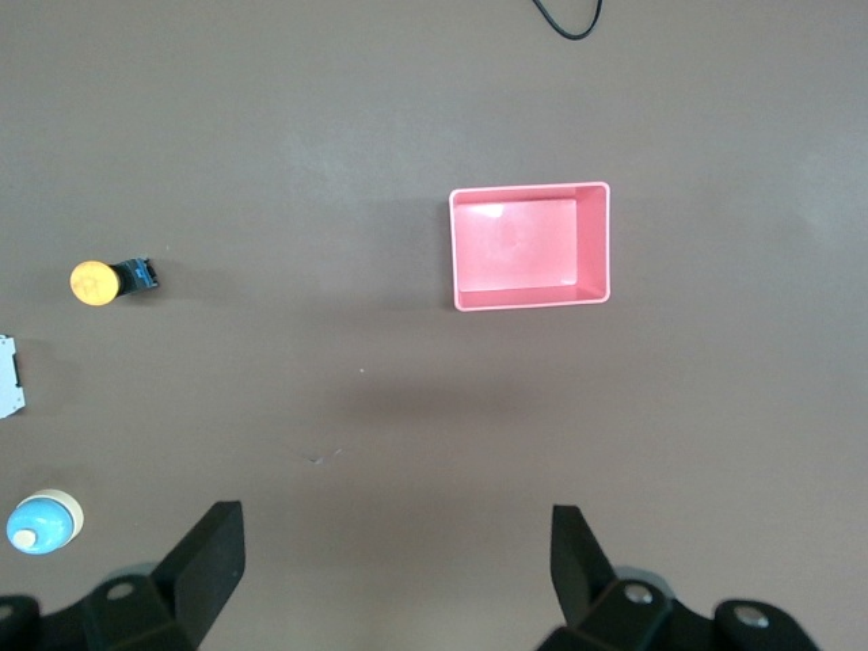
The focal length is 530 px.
[request] The pink box and the yellow button: which of them is farther from the lens?
1) the yellow button
2) the pink box
[reply] 2
[request] Is the yellow button's width under 2 centimetres?
1) Yes
2) No
[reply] 2
[request] Please compute the straight-line distance between the yellow button at <95, 284> and the pink box at <529, 243>.
1) 81.6 centimetres
2) 57.6 centimetres
3) 40.7 centimetres
[reply] 3
